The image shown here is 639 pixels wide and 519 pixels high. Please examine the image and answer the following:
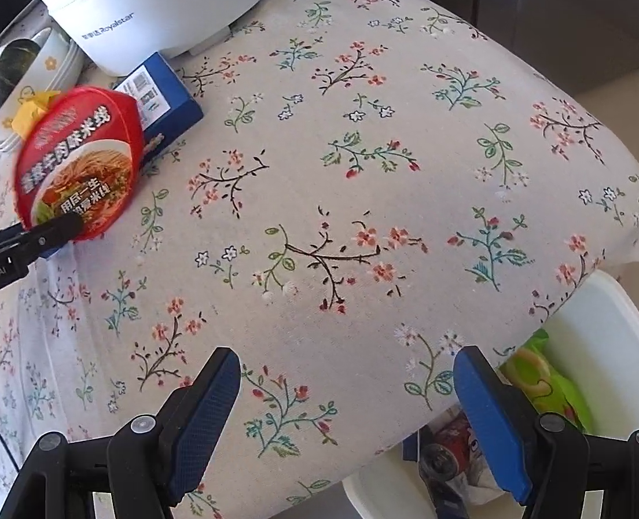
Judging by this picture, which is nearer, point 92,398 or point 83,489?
point 83,489

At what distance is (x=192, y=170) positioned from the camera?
22.2cm

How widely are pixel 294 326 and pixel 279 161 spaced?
0.321 feet

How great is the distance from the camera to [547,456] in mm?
58

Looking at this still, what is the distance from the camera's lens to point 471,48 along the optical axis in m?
0.203

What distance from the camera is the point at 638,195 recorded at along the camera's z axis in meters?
0.144

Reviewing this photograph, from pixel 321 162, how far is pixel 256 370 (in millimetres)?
118

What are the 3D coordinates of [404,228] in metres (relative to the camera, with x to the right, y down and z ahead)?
(0.042, -0.015, 0.173)

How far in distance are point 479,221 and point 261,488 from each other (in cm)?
17.2

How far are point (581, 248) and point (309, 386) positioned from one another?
0.496 feet

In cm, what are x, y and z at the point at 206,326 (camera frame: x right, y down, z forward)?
(-6.1, 3.5, 18.3)

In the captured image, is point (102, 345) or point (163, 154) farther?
point (163, 154)

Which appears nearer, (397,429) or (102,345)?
(397,429)

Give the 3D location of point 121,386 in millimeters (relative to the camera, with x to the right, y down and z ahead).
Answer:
(-122, 77, 185)

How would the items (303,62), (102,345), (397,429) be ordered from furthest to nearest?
(303,62) → (102,345) → (397,429)

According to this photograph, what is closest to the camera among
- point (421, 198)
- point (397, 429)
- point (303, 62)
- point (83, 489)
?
point (83, 489)

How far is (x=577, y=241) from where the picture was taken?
145mm

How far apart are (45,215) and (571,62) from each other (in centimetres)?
63.2

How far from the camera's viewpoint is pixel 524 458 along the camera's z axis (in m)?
0.060

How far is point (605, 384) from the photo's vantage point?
225 mm

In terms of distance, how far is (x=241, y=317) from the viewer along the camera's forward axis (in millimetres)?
179

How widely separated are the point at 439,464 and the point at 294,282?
0.918 feet

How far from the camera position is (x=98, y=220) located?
0.719ft
